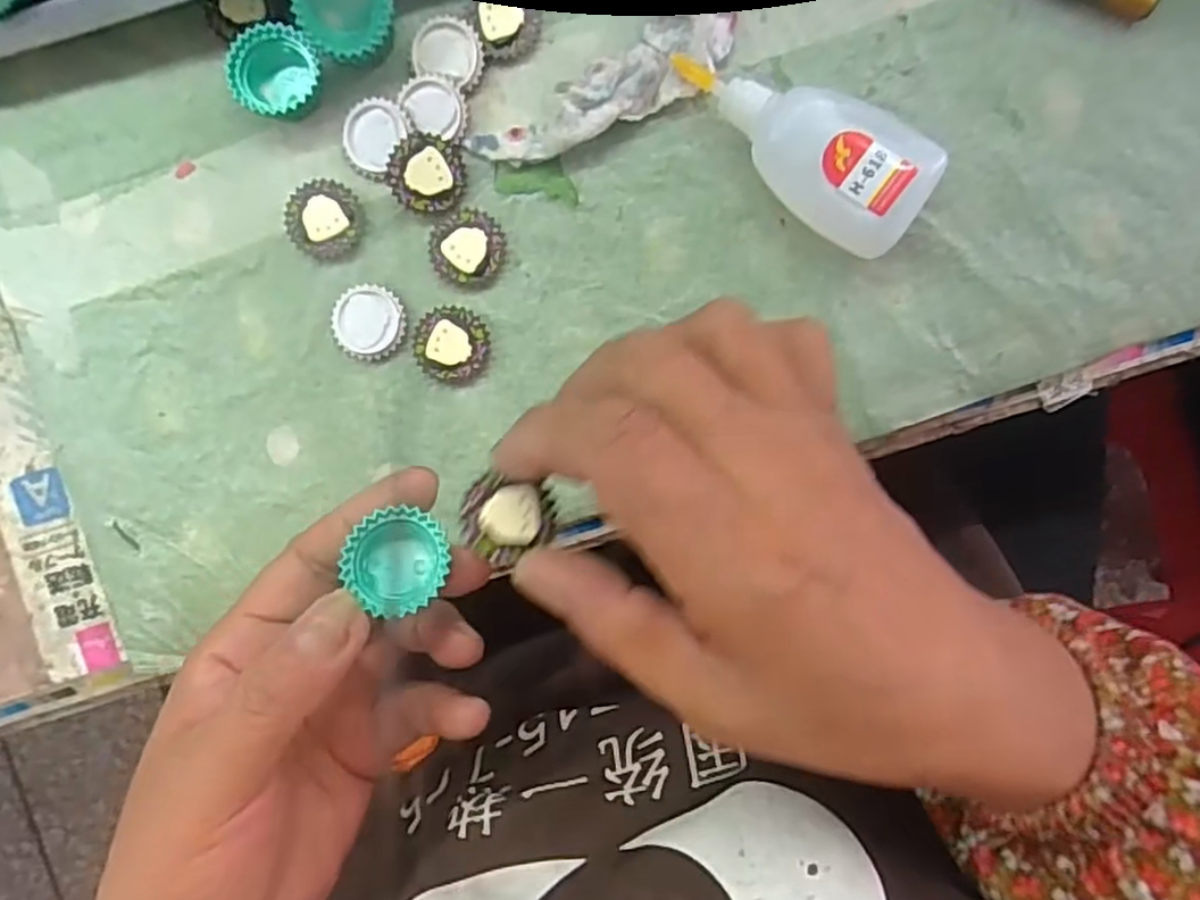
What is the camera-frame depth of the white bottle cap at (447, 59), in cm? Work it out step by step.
Edge pixels: (463, 19), (463, 92)
True size parallel to the image plane ~ 2.7 cm
Apparent size = 92 - 19 = 73 px
Focal length ~ 770 px
Depth = focal length * true size / apparent size = 770 * 2.7 / 73 = 28.5 cm
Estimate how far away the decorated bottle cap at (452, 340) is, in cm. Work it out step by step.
Edge pixels: (451, 305), (451, 385)
True size parallel to the image plane ~ 3.0 cm
Apparent size = 385 - 305 = 80 px
Depth = focal length * true size / apparent size = 770 * 3.0 / 80 = 28.9 cm
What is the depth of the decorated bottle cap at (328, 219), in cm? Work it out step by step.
Edge pixels: (323, 179), (323, 260)
True size parallel to the image plane ~ 3.0 cm
Apparent size = 260 - 179 = 81 px
Depth = focal length * true size / apparent size = 770 * 3.0 / 81 = 28.5 cm
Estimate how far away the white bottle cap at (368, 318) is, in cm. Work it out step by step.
Edge pixels: (368, 284), (368, 362)
True size parallel to the image plane ~ 2.9 cm
Apparent size = 362 - 284 = 78 px
Depth = focal length * true size / apparent size = 770 * 2.9 / 78 = 28.6 cm
